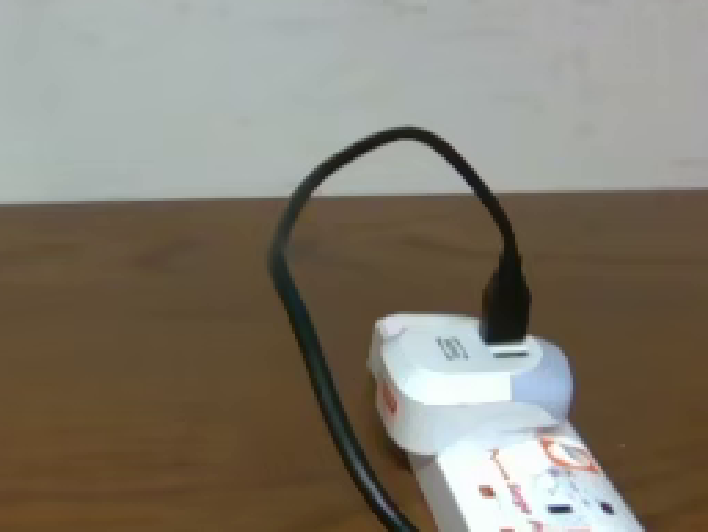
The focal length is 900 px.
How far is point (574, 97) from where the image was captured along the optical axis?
631 millimetres

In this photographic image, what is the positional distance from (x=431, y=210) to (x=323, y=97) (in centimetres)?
10.1

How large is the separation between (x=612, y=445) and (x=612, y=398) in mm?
36

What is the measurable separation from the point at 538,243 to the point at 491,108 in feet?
0.316

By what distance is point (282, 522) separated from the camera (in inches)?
13.33

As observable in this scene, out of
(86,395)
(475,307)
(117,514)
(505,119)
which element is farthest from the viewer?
(505,119)

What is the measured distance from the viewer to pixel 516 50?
0.605 meters

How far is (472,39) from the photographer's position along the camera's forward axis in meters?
0.593

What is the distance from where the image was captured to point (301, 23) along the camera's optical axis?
55.9 cm

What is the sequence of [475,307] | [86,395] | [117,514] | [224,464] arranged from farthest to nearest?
[475,307] → [86,395] → [224,464] → [117,514]

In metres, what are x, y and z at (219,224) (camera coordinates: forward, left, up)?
(0.567, 0.086, 0.026)

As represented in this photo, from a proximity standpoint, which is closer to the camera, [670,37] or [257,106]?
[257,106]

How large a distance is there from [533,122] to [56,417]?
0.384m

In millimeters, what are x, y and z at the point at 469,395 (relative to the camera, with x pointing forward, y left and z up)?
(355, -42, -50)

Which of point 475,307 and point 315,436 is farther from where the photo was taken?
point 475,307

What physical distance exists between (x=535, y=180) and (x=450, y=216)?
3.23 inches

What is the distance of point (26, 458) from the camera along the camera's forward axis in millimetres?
352

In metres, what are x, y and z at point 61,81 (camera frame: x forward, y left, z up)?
(0.538, 0.179, 0.115)

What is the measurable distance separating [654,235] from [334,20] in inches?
9.43

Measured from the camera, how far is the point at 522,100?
2.038ft

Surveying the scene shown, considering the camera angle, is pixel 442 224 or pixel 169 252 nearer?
pixel 169 252

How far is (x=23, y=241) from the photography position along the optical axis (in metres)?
0.527

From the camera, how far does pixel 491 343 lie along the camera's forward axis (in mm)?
368
